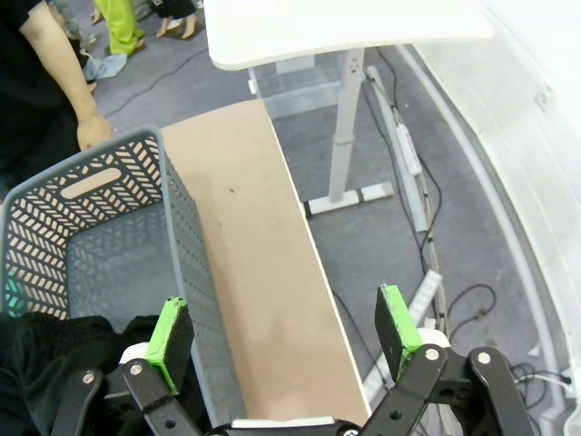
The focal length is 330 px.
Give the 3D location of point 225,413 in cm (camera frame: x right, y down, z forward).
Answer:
(-4.8, 13.8, 21.5)

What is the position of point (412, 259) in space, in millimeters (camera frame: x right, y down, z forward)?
(487, 129, 1254)

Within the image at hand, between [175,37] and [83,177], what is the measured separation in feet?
6.831

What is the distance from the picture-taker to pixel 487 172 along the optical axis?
135.1cm

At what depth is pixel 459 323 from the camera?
1.138 metres

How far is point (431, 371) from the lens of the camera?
0.272ft

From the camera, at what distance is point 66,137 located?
57.7 centimetres

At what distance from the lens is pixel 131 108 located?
1677 mm

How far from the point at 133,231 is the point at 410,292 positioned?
1.084 meters

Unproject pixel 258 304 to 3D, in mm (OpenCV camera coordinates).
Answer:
(-33, 82, 342)

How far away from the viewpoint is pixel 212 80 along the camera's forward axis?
1.699 m

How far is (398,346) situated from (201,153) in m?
0.381

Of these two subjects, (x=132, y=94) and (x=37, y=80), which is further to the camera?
(x=132, y=94)

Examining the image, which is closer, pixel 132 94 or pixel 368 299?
pixel 368 299

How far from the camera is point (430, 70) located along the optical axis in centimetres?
158.3

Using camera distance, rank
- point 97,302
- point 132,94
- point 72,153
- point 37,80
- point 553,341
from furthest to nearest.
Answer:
point 132,94 → point 553,341 → point 72,153 → point 37,80 → point 97,302

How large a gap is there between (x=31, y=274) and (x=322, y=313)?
1.106 ft

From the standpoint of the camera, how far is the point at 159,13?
185.1cm

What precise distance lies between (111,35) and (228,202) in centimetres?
212.9

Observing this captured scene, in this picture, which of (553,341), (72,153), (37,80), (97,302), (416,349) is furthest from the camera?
(553,341)

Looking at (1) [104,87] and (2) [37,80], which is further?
(1) [104,87]

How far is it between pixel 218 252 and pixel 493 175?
1417mm

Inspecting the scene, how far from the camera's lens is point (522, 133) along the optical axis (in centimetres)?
104.8
